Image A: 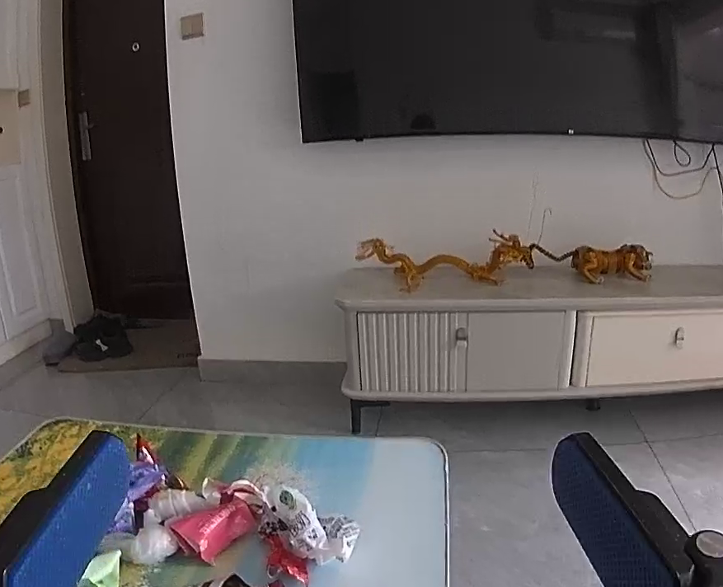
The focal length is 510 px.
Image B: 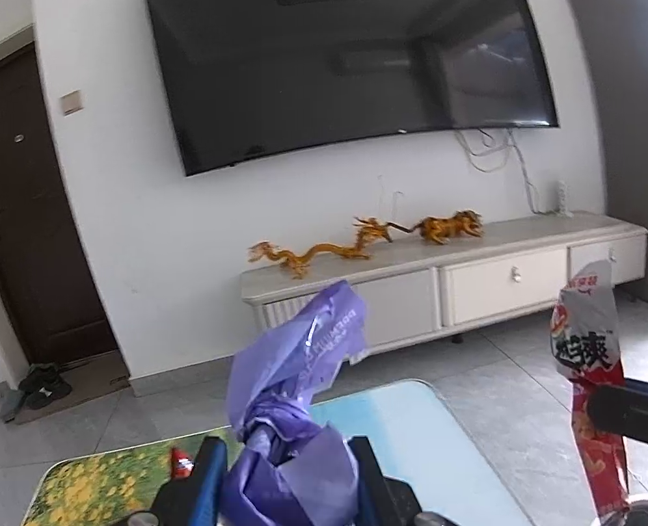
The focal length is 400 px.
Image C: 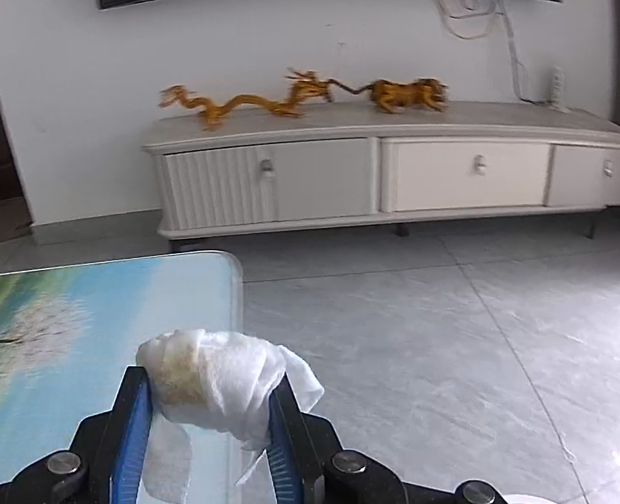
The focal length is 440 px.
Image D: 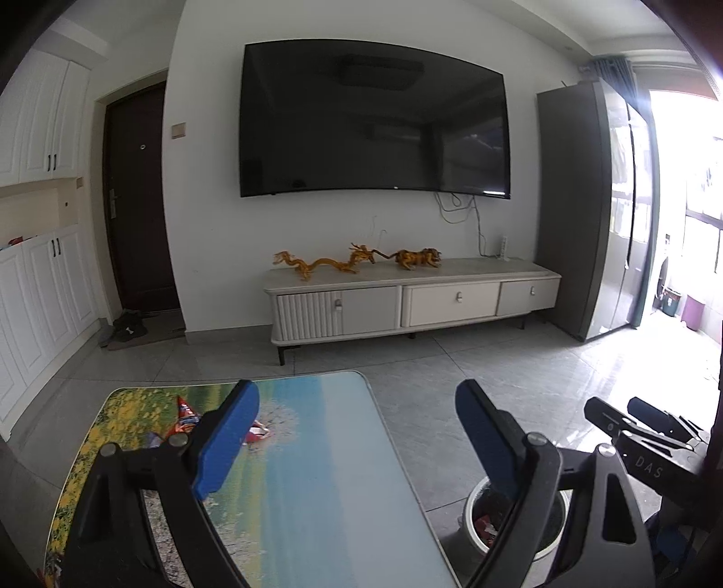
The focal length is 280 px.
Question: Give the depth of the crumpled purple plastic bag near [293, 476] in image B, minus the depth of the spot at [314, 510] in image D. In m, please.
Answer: -0.17

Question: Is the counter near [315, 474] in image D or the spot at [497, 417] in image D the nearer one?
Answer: spot at [497, 417] in image D

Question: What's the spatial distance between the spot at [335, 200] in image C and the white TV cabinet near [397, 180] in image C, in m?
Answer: 0.19

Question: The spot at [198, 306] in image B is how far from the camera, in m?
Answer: 1.49

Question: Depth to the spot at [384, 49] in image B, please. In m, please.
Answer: 1.33

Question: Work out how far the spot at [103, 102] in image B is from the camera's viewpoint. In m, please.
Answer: 1.27

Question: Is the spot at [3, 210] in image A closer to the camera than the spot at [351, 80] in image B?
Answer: No.

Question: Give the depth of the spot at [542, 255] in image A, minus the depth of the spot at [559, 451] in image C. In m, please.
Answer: 0.75

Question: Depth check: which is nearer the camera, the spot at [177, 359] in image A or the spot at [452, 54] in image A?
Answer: spot at [452, 54] in image A

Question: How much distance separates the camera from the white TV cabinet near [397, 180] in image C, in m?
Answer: 1.24

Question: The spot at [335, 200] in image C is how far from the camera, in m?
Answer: 1.24

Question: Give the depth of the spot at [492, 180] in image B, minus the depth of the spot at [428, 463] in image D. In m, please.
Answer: 0.79

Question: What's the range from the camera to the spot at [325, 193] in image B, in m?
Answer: 1.45

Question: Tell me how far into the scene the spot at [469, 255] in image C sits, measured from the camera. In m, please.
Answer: 1.34

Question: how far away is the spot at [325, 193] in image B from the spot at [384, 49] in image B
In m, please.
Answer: 0.61

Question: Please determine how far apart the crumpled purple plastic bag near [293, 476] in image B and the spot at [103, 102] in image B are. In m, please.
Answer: 1.59

